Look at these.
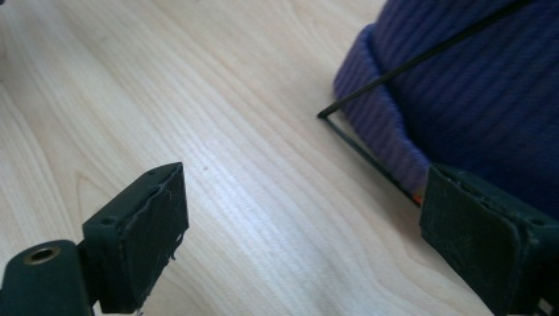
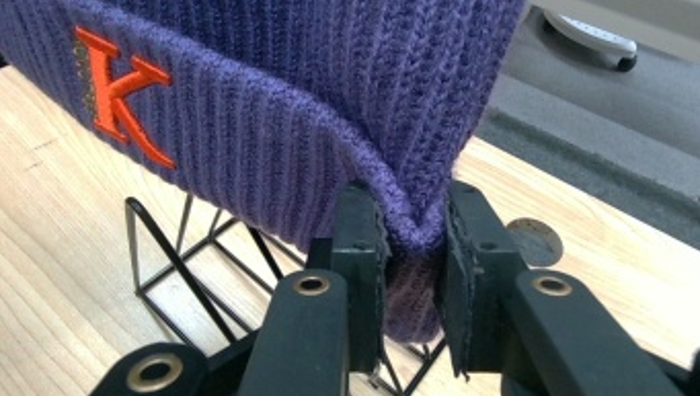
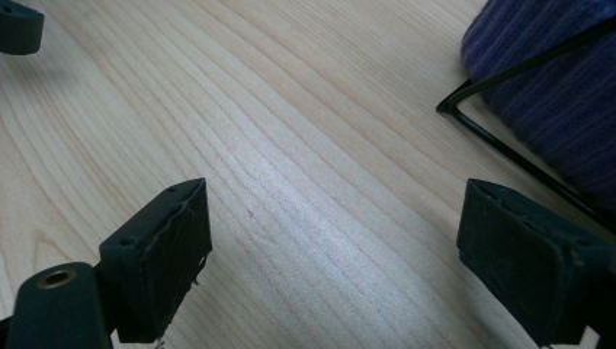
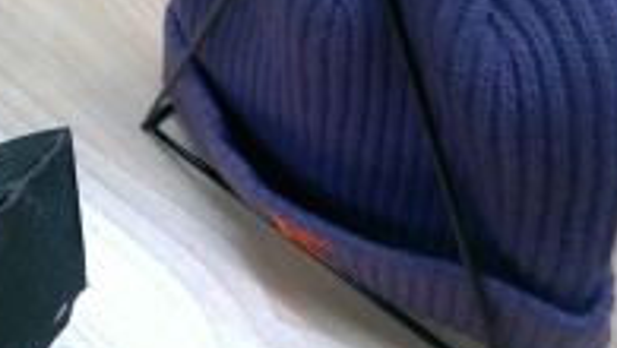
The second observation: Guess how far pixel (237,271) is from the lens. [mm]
341
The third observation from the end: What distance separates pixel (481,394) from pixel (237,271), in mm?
192
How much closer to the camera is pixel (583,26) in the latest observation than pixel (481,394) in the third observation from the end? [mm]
125
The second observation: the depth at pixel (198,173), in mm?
119
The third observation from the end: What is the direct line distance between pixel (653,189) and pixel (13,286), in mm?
1395
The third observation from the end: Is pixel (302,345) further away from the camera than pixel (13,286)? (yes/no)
no
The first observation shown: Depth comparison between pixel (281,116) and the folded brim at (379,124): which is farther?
pixel (281,116)
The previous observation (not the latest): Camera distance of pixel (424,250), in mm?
109
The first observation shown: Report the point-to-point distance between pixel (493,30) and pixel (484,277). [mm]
95
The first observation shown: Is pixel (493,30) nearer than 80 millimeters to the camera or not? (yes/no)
no
